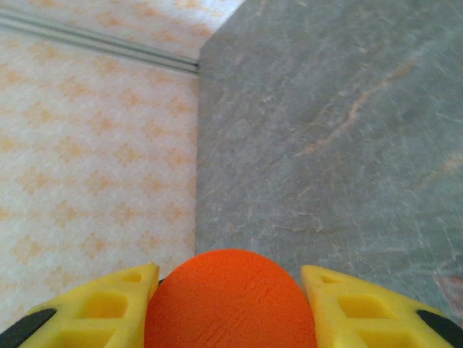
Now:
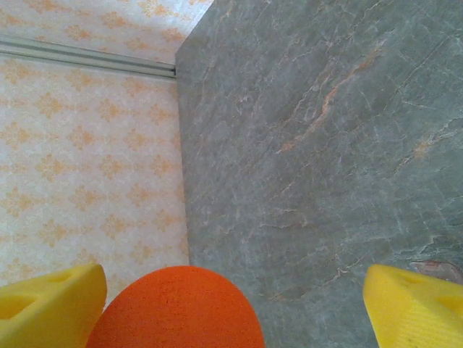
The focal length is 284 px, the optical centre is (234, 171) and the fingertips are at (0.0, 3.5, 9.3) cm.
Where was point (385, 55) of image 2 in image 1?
[422, 65]
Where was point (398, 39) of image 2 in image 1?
[437, 50]
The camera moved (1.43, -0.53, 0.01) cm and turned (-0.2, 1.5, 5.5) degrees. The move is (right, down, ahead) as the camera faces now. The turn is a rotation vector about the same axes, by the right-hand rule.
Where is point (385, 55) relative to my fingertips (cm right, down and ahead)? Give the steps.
Same point in image 1: (422, 65)
Lens distortion: small
With the camera's turn undone = (422, 65) rotated by (0.2, -1.5, -5.5) degrees = (401, 49)
Shift in x = 401 - 385 = 16 px
Pixels from centre = 401 - 234 = 167 px
Depth = (focal length * move right - pixels from centre * move ahead) / shift = (284 * 1.43 - 167 * 0.01) / 16 = (406.12 - 1.67) / 16 = 404.45 / 16 = 25.3 cm
Right of the camera ≈ 13.7 cm
Down from the camera ≈ -10.4 cm
From the fingertips = (right, down, depth) - fingertips = (13.7, -10.4, 25.3) - (0.0, 3.5, 9.3) = (13.7, -13.9, 16.0) cm
Between the fingers? no
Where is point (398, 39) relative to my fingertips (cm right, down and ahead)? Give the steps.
Same point in image 1: (437, 50)
Lens distortion: small
With the camera's turn undone = (437, 50) rotated by (0.2, -1.5, -5.5) degrees = (414, 33)
Shift in x = 414 - 398 = 16 px
Pixels from centre = 414 - 234 = 180 px
Depth = (focal length * move right - pixels from centre * move ahead) / shift = (284 * 1.43 - 180 * 0.01) / 16 = (406.12 - 1.8) / 16 = 404.32 / 16 = 25.3 cm
Right of the camera ≈ 14.8 cm
Down from the camera ≈ -11.9 cm
From the fingertips = (right, down, depth) - fingertips = (14.8, -11.9, 25.3) - (0.0, 3.5, 9.3) = (14.8, -15.4, 16.0) cm
Between the fingers? no
